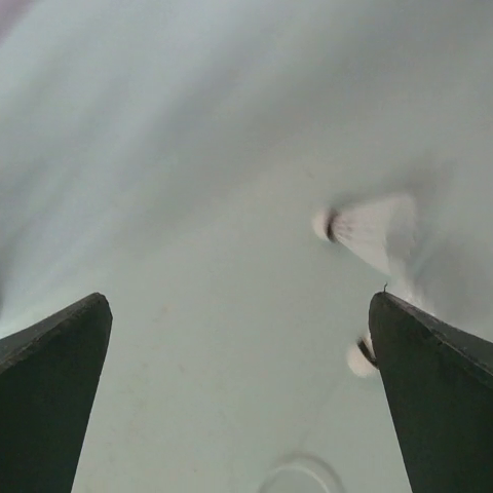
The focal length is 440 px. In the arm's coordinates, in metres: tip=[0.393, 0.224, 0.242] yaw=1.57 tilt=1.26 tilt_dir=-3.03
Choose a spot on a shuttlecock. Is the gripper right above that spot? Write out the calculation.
Shuttlecock: at (372, 226)
Where the gripper would land: (335, 364)
Offset right in the image ≈ 0.042 m
Offset up in the image ≈ 0.095 m
Image right, in the arm's axes = (cos(yaw), sin(yaw)) = (cos(1.57), sin(1.57)) = (0.001, 1.000)
Image up, in the arm's axes = (-sin(yaw), cos(yaw)) = (-1.000, 0.001)
Move = offset right × image right + offset up × image up = 0.042 × (0.001, 1.000) + 0.095 × (-1.000, 0.001) = (-0.095, 0.042) m
Goal = tip + move = (0.393, 0.224) + (-0.095, 0.042) = (0.298, 0.266) m
Distance to move = √((-0.095)² + 0.042²) = 0.104 m
Lined up (within 0.02 m)? 0.104 ≥ 0.02, so no
